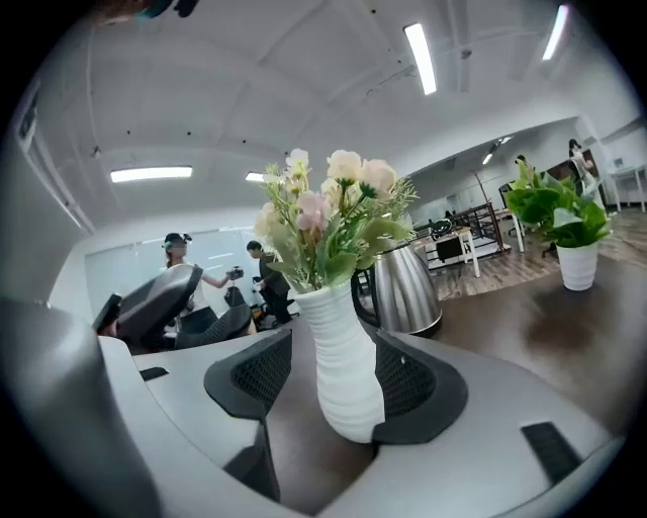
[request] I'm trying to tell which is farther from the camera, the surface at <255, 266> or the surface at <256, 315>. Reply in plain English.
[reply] The surface at <255, 266> is more distant.
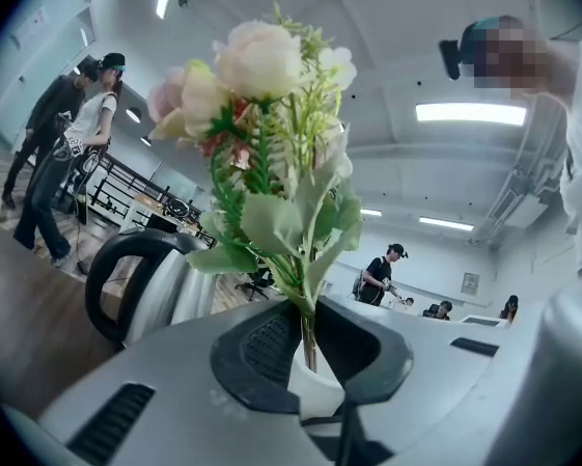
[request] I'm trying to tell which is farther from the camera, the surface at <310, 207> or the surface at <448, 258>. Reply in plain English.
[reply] The surface at <448, 258> is more distant.
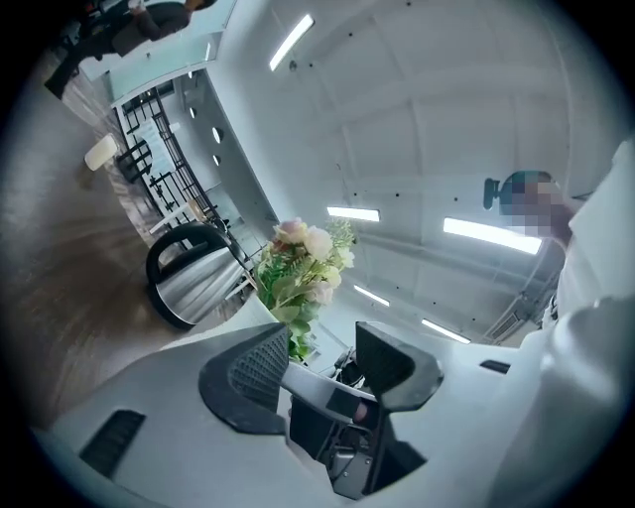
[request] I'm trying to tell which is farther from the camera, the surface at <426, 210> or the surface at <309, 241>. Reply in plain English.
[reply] The surface at <426, 210> is more distant.
